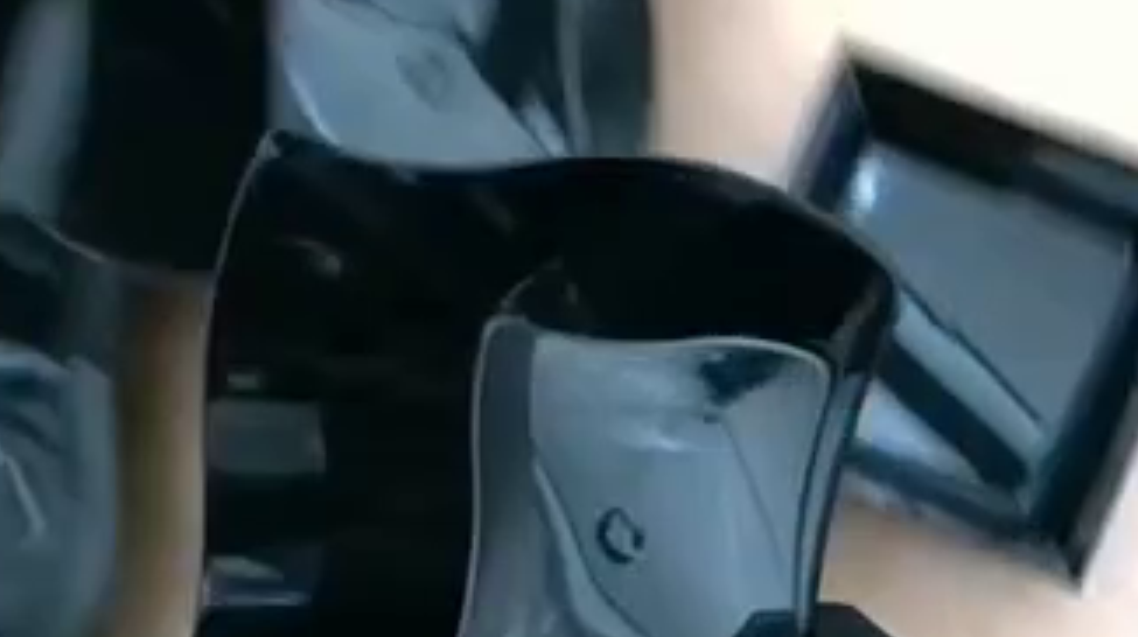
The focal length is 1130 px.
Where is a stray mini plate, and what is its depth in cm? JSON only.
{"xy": [1045, 243], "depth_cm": 17.6}
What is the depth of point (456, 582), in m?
0.14
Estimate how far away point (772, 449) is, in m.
0.12
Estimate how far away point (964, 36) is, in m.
0.19
